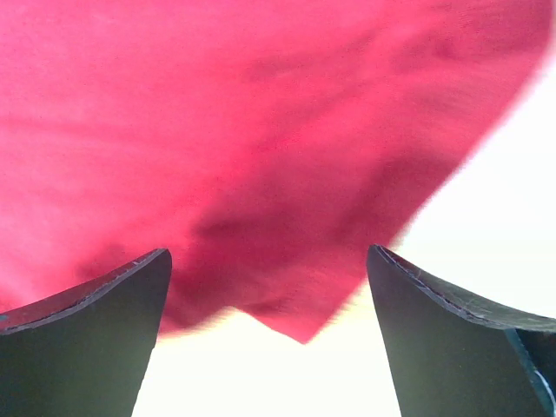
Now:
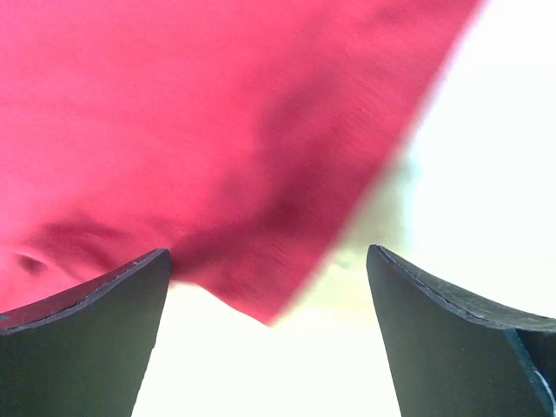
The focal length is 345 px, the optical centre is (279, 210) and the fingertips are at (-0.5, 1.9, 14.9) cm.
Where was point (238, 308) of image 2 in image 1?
[278, 330]
